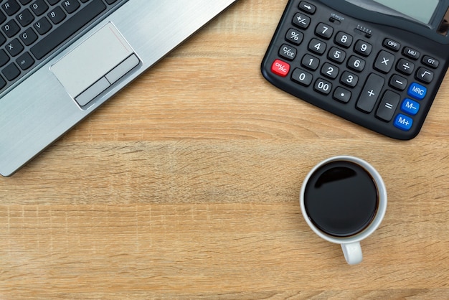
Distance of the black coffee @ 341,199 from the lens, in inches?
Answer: 26.3
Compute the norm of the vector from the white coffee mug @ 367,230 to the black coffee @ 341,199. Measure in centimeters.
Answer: 4.1
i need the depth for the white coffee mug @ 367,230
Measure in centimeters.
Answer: 65.1
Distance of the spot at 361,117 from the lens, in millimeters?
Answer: 673
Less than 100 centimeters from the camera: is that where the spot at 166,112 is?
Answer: yes
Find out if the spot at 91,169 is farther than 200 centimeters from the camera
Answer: no
